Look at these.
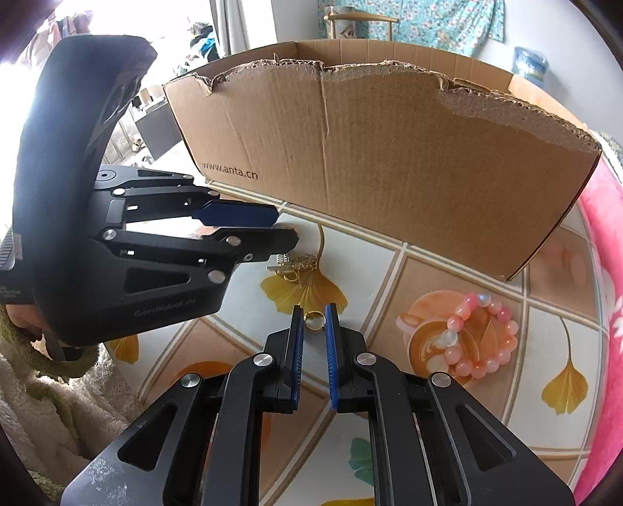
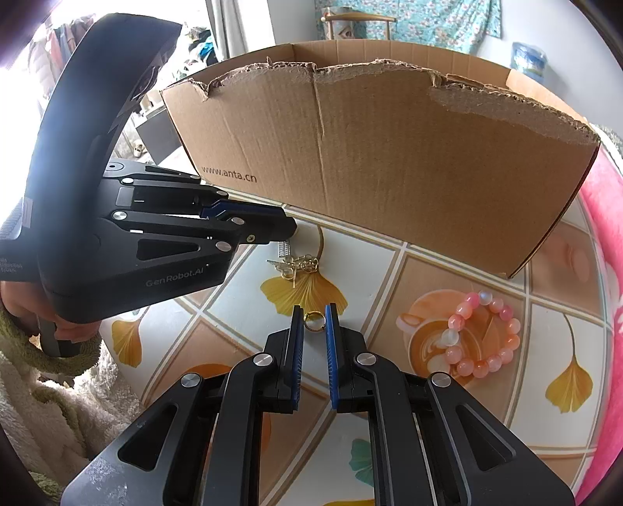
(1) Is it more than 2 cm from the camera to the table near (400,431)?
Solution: Yes
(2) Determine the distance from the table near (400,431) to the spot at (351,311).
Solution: 8.4 cm
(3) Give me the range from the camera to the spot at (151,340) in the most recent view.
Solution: 12.7 cm
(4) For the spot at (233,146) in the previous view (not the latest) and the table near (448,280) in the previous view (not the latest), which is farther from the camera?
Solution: The spot at (233,146) in the previous view (not the latest)
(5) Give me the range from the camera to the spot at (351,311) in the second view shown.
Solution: 12.9 cm
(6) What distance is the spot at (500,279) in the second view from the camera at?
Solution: 12.3 cm
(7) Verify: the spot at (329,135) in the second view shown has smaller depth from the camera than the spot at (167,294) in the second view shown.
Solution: No
